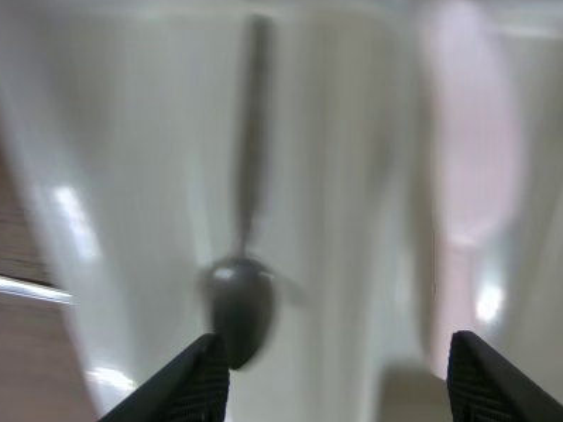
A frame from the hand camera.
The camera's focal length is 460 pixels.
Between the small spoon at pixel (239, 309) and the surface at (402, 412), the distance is 10 cm.
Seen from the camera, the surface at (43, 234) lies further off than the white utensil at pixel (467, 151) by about 9 cm.
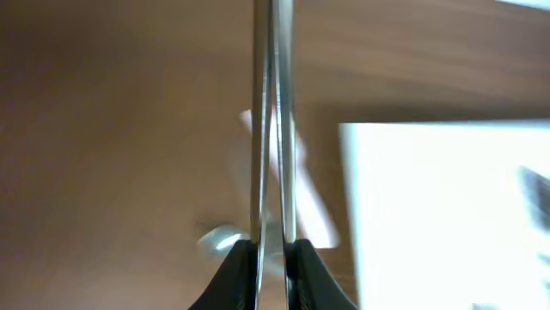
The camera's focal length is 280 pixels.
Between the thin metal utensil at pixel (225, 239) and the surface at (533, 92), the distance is 43 cm.
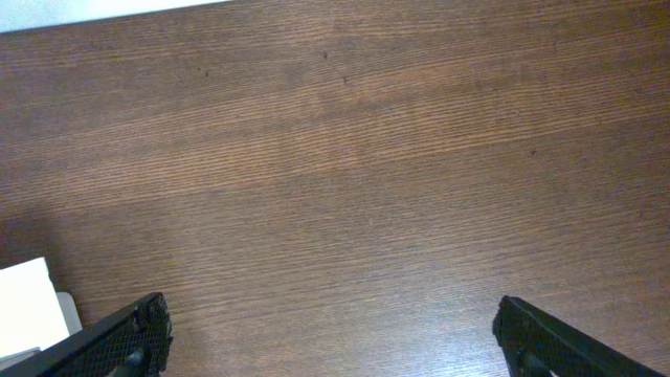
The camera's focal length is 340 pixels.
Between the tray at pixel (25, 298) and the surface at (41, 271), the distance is 3 cm.
